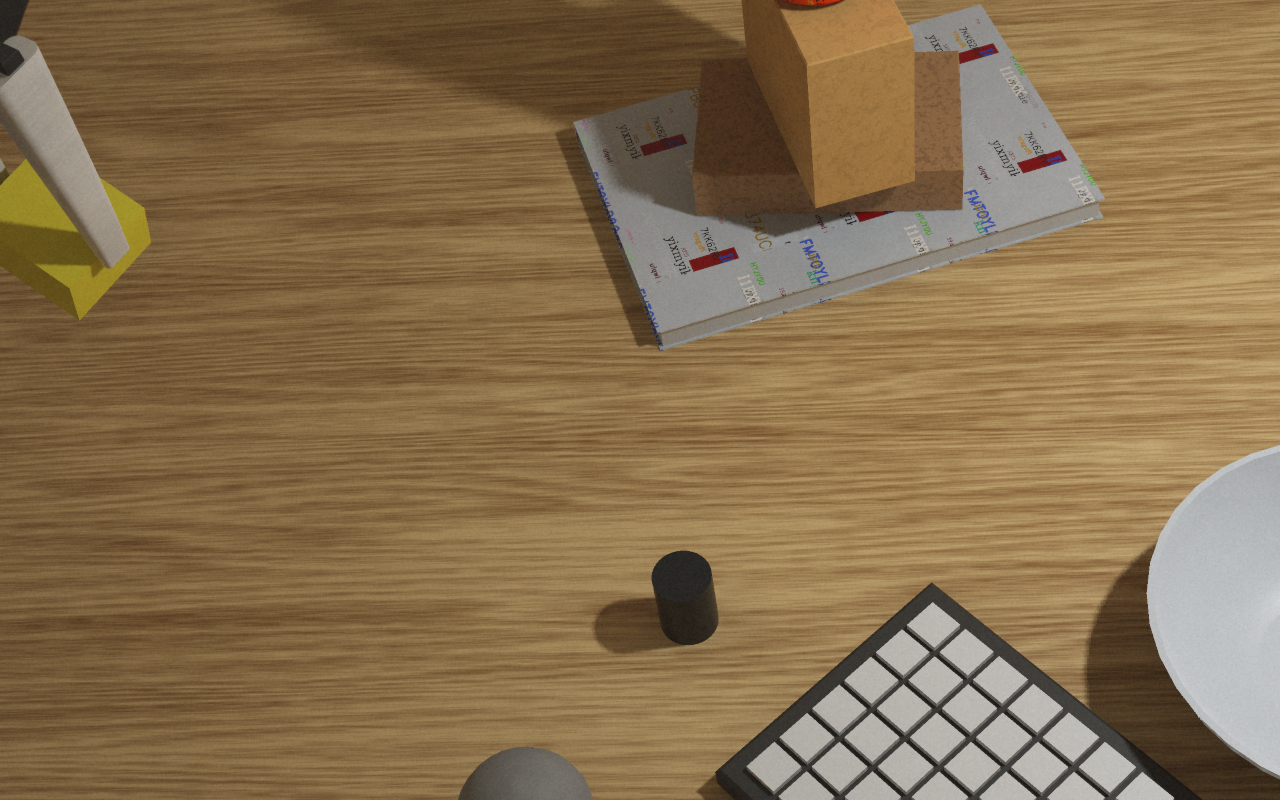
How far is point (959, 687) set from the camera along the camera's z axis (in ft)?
2.65

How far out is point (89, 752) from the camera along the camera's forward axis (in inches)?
33.54

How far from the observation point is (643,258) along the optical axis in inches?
38.46

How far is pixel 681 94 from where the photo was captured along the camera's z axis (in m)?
1.05

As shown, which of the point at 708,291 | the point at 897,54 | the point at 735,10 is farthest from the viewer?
the point at 735,10

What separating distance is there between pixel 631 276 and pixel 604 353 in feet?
0.17

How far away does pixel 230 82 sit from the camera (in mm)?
1120

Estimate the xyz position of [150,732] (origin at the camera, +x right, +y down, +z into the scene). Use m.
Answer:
(-0.218, 0.148, 0.855)

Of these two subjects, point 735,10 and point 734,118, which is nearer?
point 734,118

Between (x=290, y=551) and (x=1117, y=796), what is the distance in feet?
1.29

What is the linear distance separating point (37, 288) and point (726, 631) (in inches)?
12.92

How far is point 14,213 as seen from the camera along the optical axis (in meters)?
0.77

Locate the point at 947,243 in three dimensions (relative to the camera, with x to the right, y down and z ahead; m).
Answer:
(0.154, -0.078, 0.959)

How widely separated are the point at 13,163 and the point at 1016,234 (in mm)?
566

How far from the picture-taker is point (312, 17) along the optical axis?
1.15m

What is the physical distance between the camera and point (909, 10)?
1090 millimetres

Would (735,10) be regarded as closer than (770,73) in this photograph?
No
